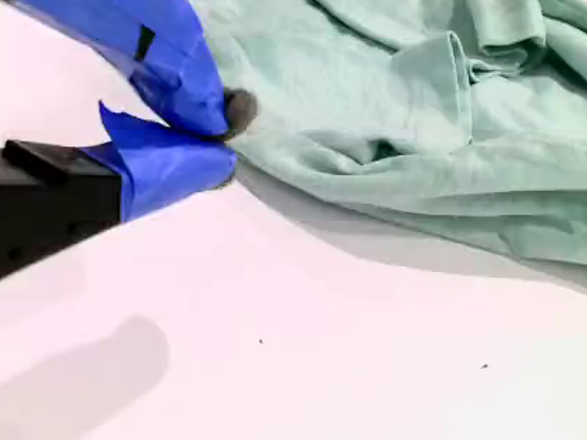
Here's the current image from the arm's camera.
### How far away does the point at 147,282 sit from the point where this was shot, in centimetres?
Approximately 15.5 cm.

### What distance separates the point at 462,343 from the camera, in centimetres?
The point at 462,343 sits about 14.9 cm away.

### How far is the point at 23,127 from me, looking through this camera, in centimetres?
The depth is 19.2 cm.

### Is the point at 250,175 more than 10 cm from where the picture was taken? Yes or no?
yes

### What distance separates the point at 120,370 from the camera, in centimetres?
Looks like 13.8 cm.

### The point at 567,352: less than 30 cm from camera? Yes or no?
yes

